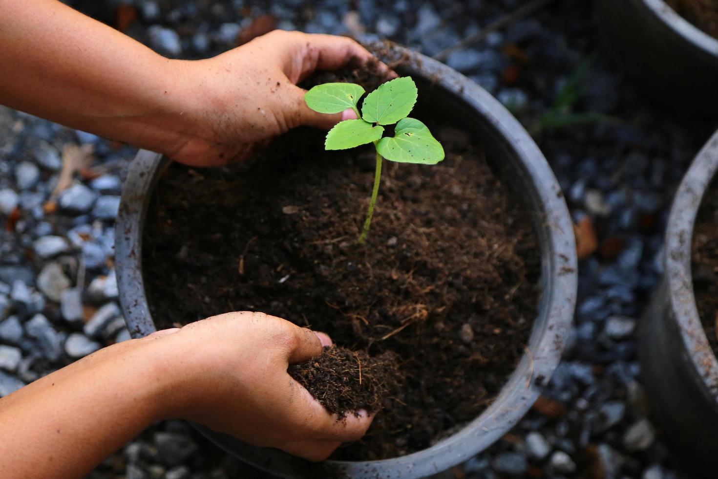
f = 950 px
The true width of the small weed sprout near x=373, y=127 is 11.0 cm.
